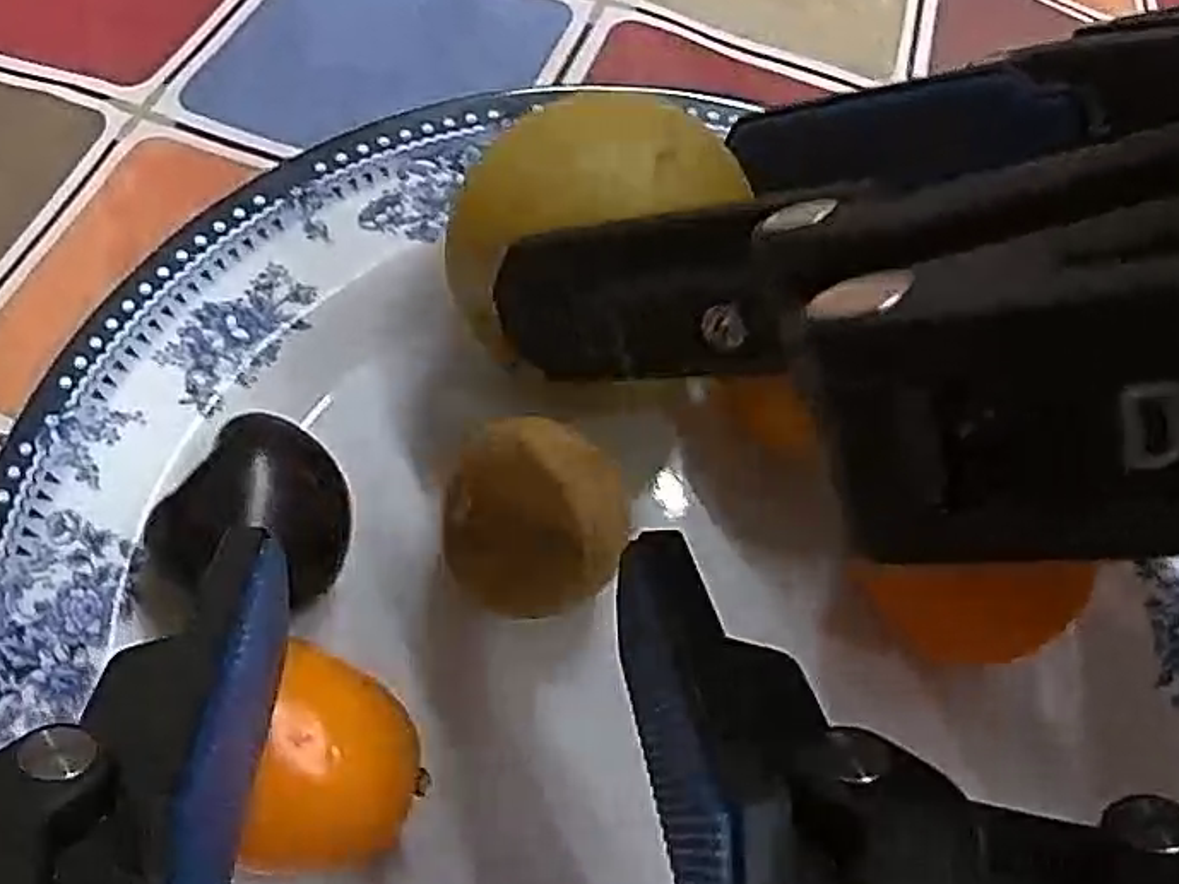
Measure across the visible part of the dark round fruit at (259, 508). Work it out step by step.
True span ≈ 2.6 cm
Edge pixels: (170, 492), (350, 526)
Span in the image = √((350 − 170)² + (526 − 492)²) = 183 px
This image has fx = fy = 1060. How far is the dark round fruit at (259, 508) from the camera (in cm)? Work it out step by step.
Depth = focal length × true span / span in the image = 1060 × 2.6 / 183 = 15.1 cm
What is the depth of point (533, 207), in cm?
14.9
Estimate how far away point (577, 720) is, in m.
0.14
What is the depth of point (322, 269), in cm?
17.8
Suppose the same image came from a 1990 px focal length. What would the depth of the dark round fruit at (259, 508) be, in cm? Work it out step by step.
Depth = focal length × true span / span in the image = 1990 × 2.6 / 183 = 28.3 cm
